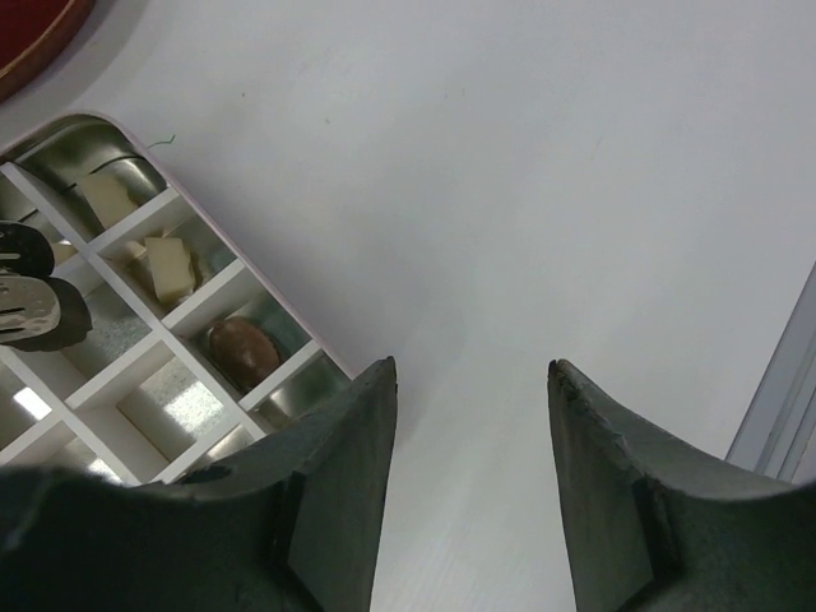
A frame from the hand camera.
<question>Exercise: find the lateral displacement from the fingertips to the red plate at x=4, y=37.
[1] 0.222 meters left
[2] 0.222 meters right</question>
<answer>[1]</answer>
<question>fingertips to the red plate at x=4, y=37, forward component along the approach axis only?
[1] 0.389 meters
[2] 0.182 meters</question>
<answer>[2]</answer>
